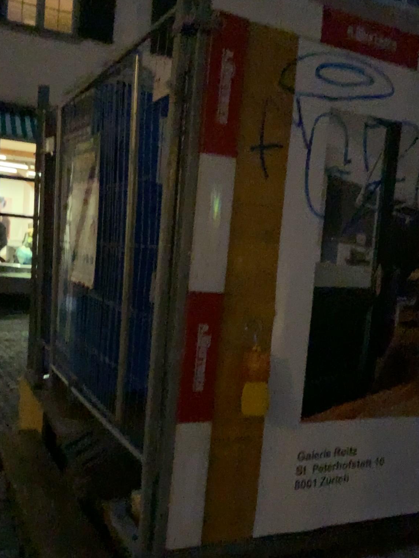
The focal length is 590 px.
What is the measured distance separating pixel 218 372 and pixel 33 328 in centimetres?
291

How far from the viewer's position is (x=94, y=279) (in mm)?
3315

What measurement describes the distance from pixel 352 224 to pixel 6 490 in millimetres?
2577

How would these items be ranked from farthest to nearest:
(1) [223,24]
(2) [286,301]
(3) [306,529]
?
(3) [306,529]
(2) [286,301]
(1) [223,24]

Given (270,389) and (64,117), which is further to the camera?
(64,117)

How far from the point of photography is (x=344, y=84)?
2367mm

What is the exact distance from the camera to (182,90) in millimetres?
2128

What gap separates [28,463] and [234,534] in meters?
1.62

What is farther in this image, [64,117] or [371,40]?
[64,117]

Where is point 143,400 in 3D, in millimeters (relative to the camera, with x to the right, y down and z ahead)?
(-294, 543, 2619)

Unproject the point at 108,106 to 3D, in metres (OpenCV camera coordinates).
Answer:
(-0.53, -0.91, 3.14)

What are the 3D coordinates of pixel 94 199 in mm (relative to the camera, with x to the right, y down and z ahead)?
(-626, -430, 3226)

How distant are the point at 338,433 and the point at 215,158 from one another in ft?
4.21

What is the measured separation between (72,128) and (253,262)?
2.34 meters

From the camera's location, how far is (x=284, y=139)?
226cm

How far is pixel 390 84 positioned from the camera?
247cm

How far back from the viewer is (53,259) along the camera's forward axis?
4.48m

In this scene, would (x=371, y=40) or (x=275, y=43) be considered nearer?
(x=275, y=43)

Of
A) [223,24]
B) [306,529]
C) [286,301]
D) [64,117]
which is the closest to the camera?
[223,24]

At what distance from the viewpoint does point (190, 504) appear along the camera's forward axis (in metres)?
2.23

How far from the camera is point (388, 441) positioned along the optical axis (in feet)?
8.67

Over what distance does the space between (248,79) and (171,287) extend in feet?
2.68

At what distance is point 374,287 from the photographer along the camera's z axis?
8.26ft
